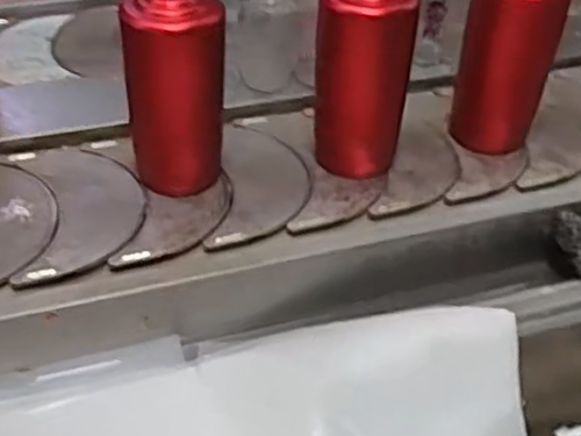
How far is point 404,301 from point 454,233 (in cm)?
7.2

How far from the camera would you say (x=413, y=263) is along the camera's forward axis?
0.663 meters

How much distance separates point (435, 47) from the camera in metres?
0.865

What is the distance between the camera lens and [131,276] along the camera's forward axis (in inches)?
24.13

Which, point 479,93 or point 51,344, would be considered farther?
point 479,93

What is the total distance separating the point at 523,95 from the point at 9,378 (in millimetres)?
511

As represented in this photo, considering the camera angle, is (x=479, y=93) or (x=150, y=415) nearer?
(x=150, y=415)

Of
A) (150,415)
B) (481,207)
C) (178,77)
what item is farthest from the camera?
(481,207)

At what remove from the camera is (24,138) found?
0.733 m

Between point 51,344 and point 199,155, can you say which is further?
point 199,155

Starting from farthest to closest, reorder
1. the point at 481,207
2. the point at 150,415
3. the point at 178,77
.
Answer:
the point at 481,207, the point at 178,77, the point at 150,415

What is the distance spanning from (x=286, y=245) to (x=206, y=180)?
3.97 inches

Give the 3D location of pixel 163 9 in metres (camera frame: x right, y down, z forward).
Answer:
(-0.100, -0.164, 0.614)

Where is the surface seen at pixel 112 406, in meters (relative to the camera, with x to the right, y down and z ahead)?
(-0.127, 0.134, 0.552)

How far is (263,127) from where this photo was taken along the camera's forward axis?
2.585 feet

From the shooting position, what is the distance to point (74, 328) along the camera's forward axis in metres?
0.588

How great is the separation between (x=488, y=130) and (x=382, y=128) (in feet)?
0.365

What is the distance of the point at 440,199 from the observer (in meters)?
0.708

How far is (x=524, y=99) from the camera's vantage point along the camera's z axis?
73.9cm

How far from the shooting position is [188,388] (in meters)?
0.564

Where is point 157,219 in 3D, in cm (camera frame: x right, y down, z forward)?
(-11.5, 0.1, 66.9)

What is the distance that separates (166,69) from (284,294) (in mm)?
204

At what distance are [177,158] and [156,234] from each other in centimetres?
6.7
